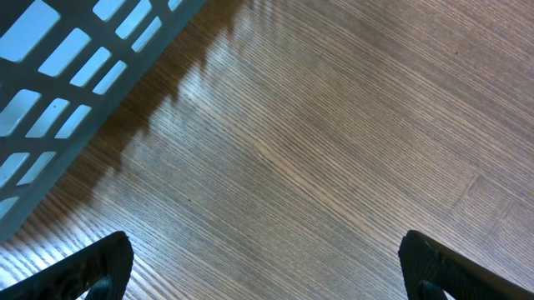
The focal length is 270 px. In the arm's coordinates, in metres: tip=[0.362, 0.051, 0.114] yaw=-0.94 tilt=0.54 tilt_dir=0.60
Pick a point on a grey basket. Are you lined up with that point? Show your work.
Grey basket: pixel (82, 46)
Spot straight below the gripper: (264, 206)
Error right in the picture ≈ -0.095 m
Error up in the picture ≈ 0.090 m
Picture right, in the arm's axes = (cos(yaw), sin(yaw)) = (cos(-0.94), sin(-0.94)) = (0.590, -0.808)
Picture up, in the arm's axes = (-sin(yaw), cos(yaw)) = (0.808, 0.590)
Move = error right * picture right + error up * picture up = -0.095 * (0.590, -0.808) + 0.090 * (0.808, 0.590) = (0.017, 0.130) m
New position = tip + move = (0.362, 0.051) + (0.017, 0.130) = (0.379, 0.181) m
Length of the move = sqrt(0.017^2 + 0.130^2) = 0.131 m
Lined up (within 0.02 m)? 0.131 >= 0.02, so no
